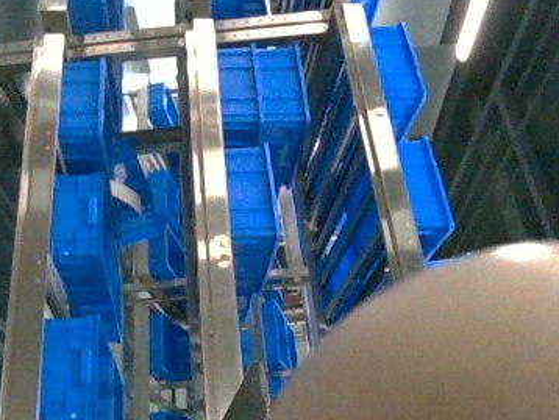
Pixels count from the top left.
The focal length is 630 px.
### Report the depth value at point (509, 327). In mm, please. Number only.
66

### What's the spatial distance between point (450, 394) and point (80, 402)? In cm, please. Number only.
175

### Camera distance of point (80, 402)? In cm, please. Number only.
164

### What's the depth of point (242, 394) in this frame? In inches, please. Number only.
5

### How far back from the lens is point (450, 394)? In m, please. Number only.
0.06

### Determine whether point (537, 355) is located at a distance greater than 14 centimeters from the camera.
no

